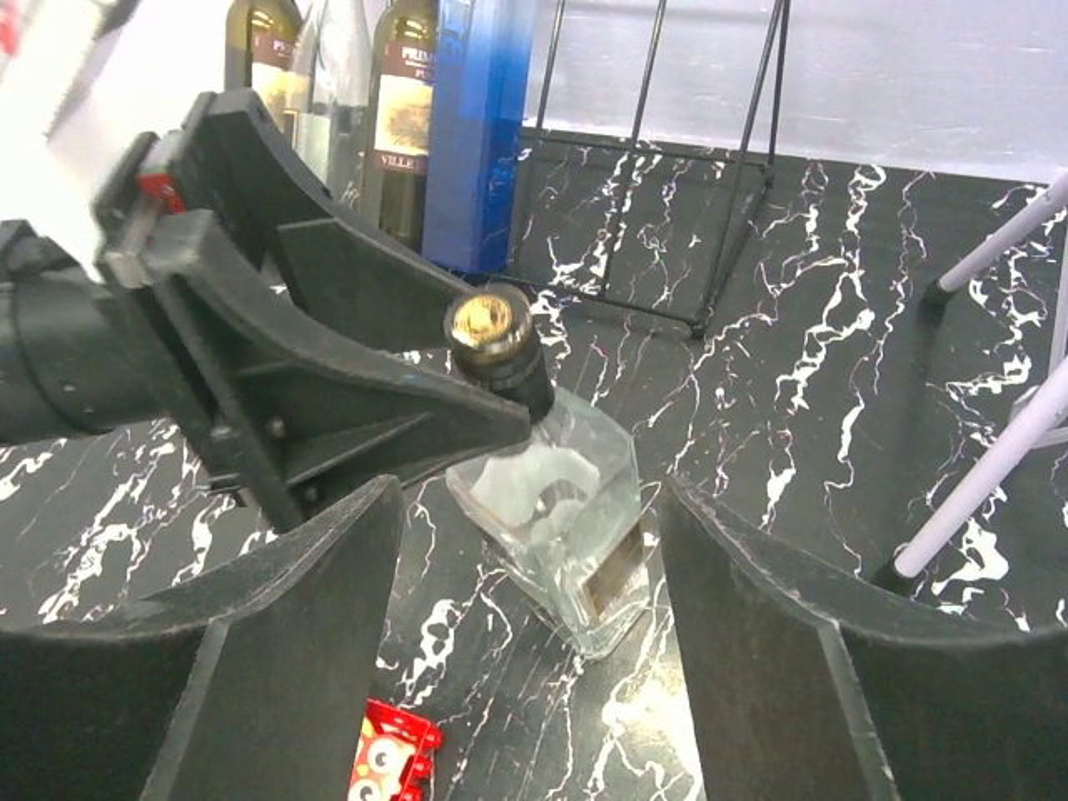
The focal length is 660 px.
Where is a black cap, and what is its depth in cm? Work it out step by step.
Location: (491, 332)
Edge pixels: (460, 371), (541, 346)
Span in the image = sqrt((541 - 460)^2 + (371 - 346)^2) = 85 px
Real span: about 2.7 cm
Depth = focal length * real span / span in the image = 660 * 2.7 / 85 = 21.0 cm
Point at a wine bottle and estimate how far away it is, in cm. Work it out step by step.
Location: (406, 32)
Edge pixels: (372, 121), (429, 125)
Span in the image = sqrt((429 - 372)^2 + (125 - 121)^2) = 57 px
Real span: about 4.8 cm
Depth = focal length * real span / span in the image = 660 * 4.8 / 57 = 55.6 cm
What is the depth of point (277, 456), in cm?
18.7
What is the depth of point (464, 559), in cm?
46.0
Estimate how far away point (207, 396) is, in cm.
17.8
